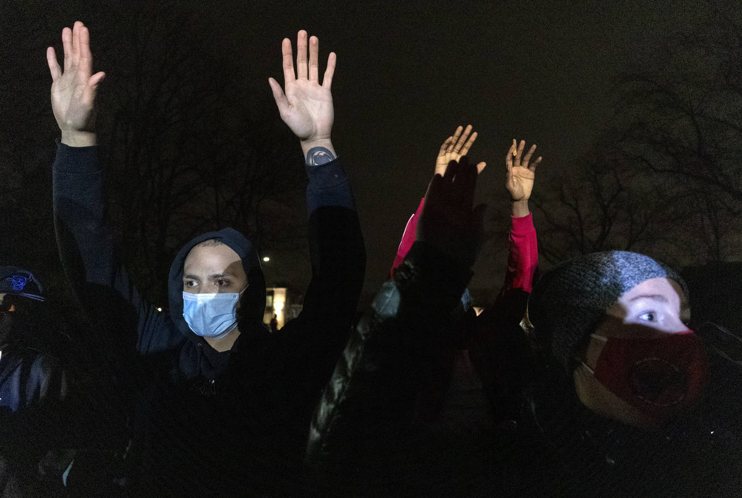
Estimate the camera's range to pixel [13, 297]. 56.1in.
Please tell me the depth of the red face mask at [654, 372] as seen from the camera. 32.3in.
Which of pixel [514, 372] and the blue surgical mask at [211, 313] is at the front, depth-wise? Pixel [514, 372].
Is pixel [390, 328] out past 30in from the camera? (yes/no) No.
